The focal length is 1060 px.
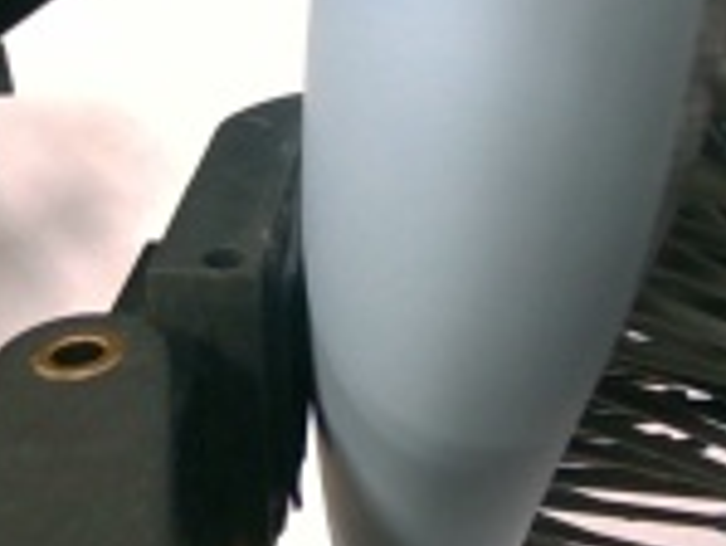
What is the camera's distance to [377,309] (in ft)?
0.214

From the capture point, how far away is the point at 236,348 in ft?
0.256

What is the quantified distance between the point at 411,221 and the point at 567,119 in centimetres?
1.1

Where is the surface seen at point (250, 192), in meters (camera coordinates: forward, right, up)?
(0.086, -0.009, 0.007)

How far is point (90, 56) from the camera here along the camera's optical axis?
20.63 inches

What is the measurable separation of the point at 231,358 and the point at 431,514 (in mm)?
18

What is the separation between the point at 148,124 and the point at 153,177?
0.126ft

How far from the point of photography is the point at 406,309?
63 mm

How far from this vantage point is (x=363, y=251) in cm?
6.4

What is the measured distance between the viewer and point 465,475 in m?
0.072

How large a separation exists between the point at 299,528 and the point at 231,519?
0.233 metres

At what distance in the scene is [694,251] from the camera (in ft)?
0.253

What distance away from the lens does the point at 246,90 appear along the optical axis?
1.490 feet

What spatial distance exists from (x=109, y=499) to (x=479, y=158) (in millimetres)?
28

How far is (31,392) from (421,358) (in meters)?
0.026

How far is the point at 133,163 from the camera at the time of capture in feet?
1.480

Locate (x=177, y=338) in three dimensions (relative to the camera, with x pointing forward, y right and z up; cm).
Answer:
(7.9, -1.3, -0.5)

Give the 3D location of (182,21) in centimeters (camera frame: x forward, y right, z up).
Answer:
(51.1, -8.7, 12.2)
